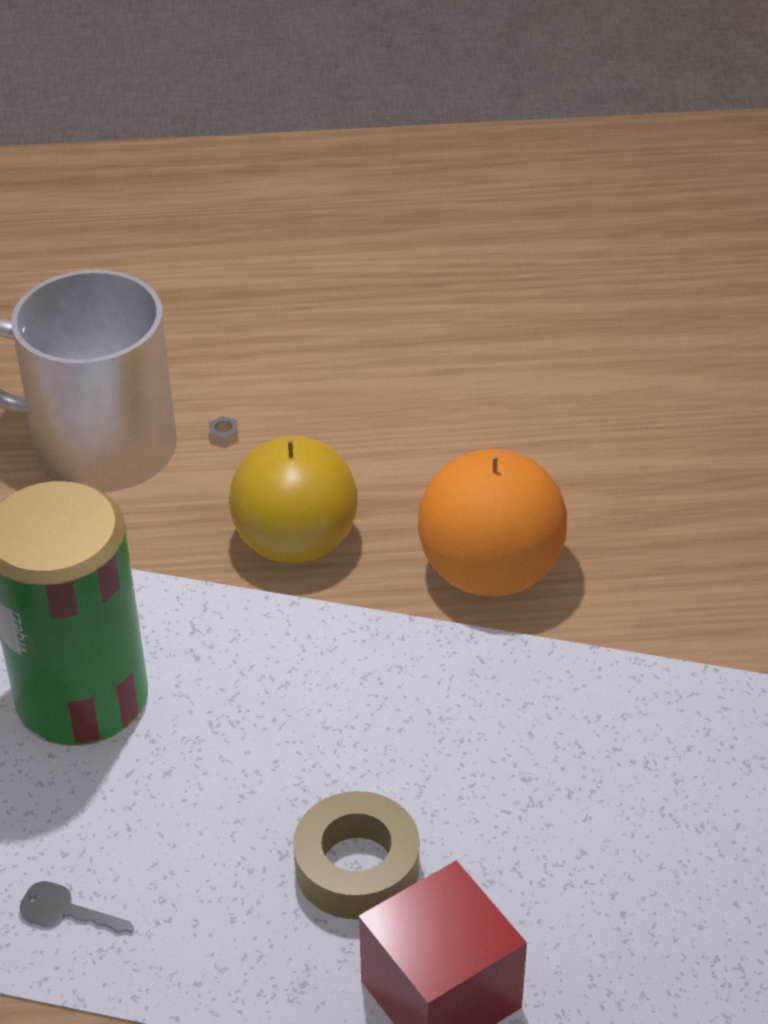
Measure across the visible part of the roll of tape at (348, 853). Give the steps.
Physical span: about 6.0 cm
Opposite edges: (298, 884), (410, 816)
Span in pixels = sqrt((410 - 298)^2 + (884 - 816)^2) = 131 px
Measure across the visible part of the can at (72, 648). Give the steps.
Physical span: about 13.2 cm
Opposite edges: (48, 482), (86, 744)
Span in pixels = sqrt((86 - 48)^2 + (744 - 482)^2) = 265 px
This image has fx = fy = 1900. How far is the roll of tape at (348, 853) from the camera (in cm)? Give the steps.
Depth = focal length * physical span / span in pixels = 1900 * 6.0 / 131 = 87.0 cm
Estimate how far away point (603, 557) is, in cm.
101.9
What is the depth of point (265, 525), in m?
0.980
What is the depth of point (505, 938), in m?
0.789
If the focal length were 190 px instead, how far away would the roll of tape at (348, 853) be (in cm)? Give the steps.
Depth = focal length * physical span / span in pixels = 190 * 6.0 / 131 = 8.7 cm
